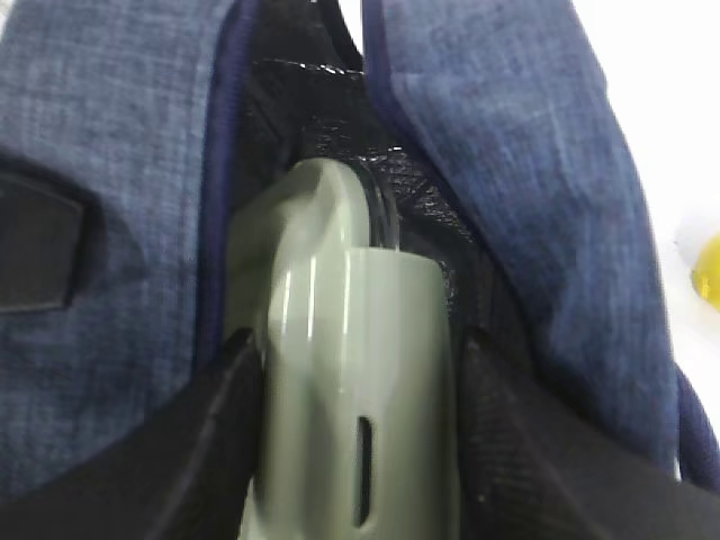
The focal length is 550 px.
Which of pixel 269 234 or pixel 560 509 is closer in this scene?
pixel 560 509

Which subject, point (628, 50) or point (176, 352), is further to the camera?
point (628, 50)

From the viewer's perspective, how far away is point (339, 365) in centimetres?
9.9

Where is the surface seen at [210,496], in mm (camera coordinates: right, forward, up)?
(-21, 79, -35)

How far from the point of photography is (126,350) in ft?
0.349

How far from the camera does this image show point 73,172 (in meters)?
0.106

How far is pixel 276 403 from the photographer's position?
10.4 centimetres

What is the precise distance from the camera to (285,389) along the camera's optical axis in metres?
0.103

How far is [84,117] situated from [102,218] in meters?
0.020

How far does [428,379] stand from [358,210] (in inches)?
1.34

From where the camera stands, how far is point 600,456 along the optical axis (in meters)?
0.072

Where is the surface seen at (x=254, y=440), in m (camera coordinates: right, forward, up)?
(-0.021, 0.107, -0.037)

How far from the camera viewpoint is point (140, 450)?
0.074 m

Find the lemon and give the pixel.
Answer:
(708, 273)

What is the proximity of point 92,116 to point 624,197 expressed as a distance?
9.9 cm

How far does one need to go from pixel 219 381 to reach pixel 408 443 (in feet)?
0.113

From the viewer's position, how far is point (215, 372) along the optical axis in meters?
0.095

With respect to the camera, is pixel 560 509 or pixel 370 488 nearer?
pixel 560 509
